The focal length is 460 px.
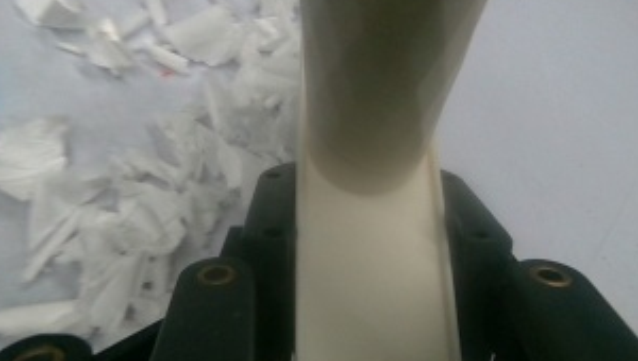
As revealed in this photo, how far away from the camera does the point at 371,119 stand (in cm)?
8.2

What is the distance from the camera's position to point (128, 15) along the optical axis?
19.2 centimetres

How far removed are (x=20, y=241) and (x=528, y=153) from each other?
210mm

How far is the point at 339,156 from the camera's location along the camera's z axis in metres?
0.092

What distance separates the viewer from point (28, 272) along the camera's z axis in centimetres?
13.7

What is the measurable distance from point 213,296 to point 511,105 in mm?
207

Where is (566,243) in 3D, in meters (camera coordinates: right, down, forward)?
(0.109, 0.028, 0.202)

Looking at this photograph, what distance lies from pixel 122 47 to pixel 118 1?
28mm

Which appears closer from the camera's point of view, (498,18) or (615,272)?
(615,272)

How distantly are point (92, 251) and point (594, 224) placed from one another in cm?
20.8

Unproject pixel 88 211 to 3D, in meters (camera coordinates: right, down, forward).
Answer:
(-0.073, 0.010, 0.146)

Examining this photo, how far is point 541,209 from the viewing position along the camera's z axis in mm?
206

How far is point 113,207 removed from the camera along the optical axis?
148 mm

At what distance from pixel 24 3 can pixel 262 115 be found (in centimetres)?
10.2

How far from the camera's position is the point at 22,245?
14.0 centimetres

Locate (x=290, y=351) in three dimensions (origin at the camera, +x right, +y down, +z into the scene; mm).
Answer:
(-5, 29, 78)

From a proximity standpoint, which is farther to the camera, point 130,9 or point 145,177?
point 130,9

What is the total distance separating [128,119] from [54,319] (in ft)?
0.245

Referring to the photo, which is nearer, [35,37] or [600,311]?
[600,311]

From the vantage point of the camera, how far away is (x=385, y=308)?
80 mm

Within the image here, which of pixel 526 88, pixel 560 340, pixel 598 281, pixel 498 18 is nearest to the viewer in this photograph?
pixel 560 340

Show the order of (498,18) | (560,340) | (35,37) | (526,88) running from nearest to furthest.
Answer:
(560,340)
(35,37)
(526,88)
(498,18)

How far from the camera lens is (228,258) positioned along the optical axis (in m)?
0.077
